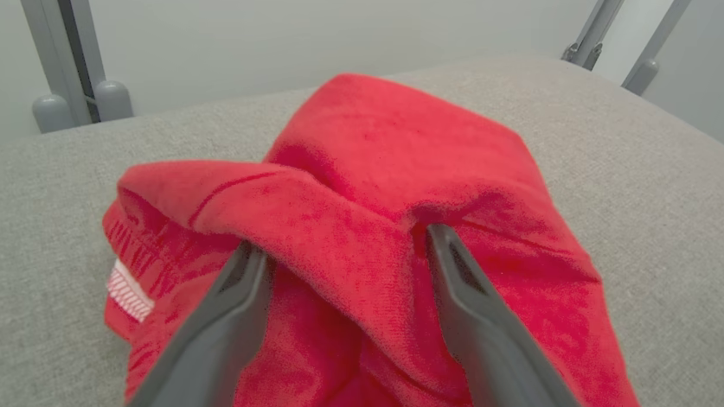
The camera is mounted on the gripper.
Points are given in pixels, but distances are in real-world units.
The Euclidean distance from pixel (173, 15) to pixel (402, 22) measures 14.4 in.
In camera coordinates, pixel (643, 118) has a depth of 16.0 in.
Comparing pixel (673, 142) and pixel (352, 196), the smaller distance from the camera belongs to pixel (352, 196).
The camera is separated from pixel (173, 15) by 20.7 in.
